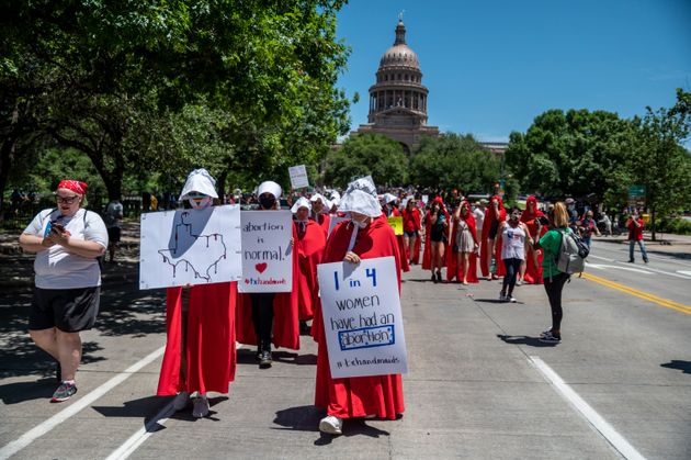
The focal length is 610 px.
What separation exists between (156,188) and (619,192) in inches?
1479

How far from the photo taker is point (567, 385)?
6.07 metres

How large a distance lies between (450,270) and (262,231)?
8109mm

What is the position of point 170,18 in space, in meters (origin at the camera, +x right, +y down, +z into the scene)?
(-2.22, -2.69, 7.78)

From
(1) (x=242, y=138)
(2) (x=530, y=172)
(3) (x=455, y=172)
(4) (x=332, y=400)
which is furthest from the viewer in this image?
(3) (x=455, y=172)

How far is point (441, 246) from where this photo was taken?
14.1 metres

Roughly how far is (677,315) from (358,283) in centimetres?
771

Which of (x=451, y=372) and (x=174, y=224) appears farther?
(x=451, y=372)

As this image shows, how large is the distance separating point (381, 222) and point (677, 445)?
2781mm

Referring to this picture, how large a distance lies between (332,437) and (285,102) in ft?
23.9

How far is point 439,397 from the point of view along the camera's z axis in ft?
18.4

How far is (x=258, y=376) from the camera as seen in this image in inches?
251

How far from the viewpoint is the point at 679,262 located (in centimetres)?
2177

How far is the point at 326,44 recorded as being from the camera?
544 inches

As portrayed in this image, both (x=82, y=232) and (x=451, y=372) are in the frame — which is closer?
(x=82, y=232)

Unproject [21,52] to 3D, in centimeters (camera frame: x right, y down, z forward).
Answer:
(-561, -308, 1060)

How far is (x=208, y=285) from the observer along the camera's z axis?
518 cm

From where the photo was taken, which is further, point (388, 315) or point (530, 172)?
point (530, 172)

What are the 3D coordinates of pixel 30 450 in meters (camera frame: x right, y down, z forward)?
(-2.22, 1.55, 4.32)

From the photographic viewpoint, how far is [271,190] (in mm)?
7125

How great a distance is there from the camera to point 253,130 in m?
29.0

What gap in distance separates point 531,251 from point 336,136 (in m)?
21.7

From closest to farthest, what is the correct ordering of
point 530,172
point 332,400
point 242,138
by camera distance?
point 332,400, point 242,138, point 530,172
